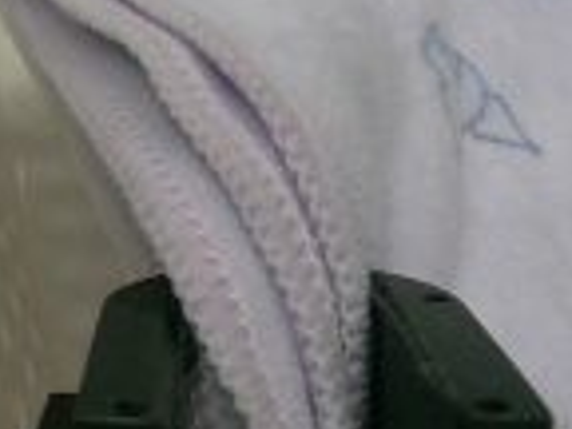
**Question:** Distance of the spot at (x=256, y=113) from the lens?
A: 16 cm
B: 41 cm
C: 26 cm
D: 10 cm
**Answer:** D

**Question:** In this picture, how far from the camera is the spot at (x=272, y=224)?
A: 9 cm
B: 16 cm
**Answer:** A

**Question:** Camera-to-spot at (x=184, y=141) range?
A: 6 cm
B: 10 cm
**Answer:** B

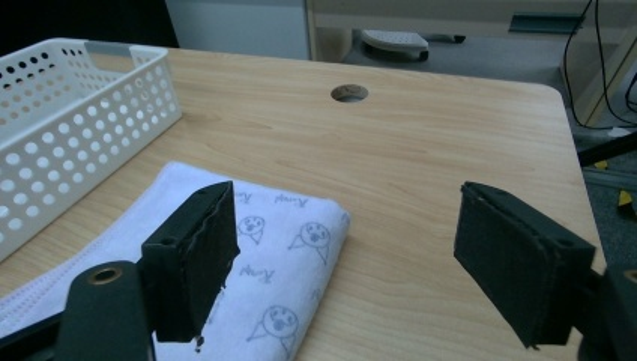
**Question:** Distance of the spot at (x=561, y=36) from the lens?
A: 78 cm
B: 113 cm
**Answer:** B

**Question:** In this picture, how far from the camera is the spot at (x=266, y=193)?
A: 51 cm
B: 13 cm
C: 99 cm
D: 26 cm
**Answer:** D

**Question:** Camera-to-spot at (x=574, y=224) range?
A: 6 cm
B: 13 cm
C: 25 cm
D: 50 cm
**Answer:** C

